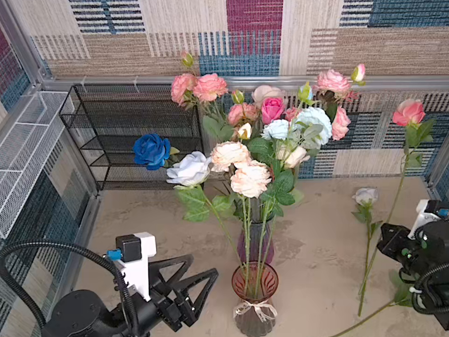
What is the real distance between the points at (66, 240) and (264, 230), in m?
0.695
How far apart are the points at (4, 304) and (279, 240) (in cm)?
71.5
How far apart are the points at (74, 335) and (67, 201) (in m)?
0.807
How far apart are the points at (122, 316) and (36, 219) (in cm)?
61.1
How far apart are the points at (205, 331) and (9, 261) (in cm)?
49.0
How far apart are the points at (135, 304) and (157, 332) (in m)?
0.440
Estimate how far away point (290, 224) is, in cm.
112.0
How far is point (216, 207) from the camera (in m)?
0.701
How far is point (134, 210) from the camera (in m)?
1.170
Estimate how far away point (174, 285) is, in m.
0.492
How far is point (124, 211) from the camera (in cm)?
116.1
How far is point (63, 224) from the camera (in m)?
1.076
